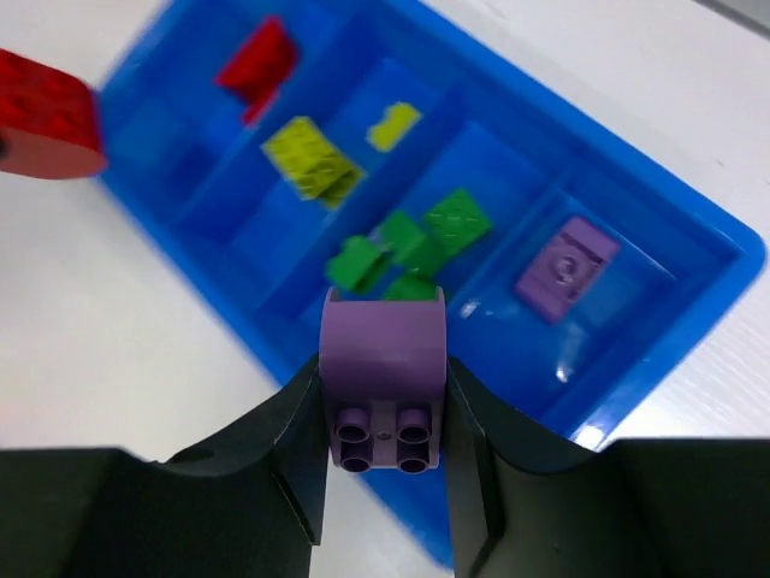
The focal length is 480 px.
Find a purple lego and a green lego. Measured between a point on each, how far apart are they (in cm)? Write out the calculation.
Purple lego: pixel (568, 265), depth ≈ 26.9 cm
Green lego: pixel (458, 223), depth ≈ 28.8 cm
Difference in the image plane ≈ 6.6 cm
Depth difference = 28.8 - 26.9 = 1.9 cm
Distance = sqrt(difference in the image plane^2 + depth difference^2) = sqrt(6.6^2 + 1.9^2) = 6.9 cm
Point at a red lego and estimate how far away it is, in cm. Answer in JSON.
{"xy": [49, 123], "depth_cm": 18.1}
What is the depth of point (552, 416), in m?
0.26
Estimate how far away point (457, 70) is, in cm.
25.7
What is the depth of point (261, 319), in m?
0.27
